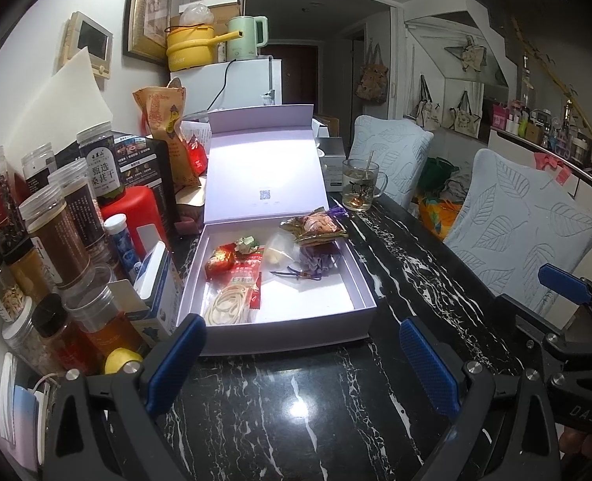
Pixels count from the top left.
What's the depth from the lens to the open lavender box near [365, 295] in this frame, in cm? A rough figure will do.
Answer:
About 28 cm.
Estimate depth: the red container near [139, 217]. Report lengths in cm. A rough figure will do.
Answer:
Its depth is about 29 cm.
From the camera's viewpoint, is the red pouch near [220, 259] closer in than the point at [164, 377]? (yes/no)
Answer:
No
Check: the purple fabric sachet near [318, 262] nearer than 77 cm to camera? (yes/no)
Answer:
Yes
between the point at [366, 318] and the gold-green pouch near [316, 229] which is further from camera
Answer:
My answer is the gold-green pouch near [316, 229].
